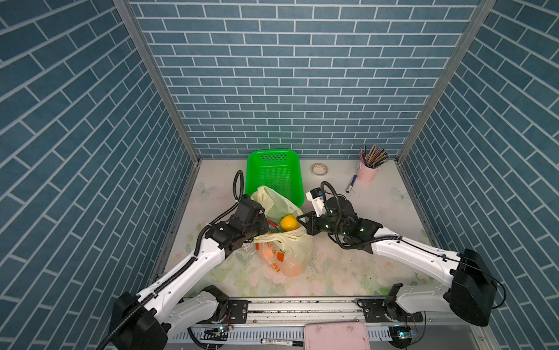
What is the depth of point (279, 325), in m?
0.731
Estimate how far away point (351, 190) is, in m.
1.092
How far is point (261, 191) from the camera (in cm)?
75.8
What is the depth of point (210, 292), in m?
0.657
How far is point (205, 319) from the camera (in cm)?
60.8
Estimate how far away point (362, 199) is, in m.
1.082
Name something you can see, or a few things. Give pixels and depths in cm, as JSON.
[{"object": "pink pencil cup", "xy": [366, 175], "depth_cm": 109.9}, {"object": "coloured pencils bunch", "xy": [376, 156], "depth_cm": 106.3}, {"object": "tape roll", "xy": [319, 169], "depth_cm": 118.1}, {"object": "pink box", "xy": [313, 332], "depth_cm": 69.2}]
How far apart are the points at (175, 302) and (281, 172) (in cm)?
80.3
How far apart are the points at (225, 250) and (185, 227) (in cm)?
53.7
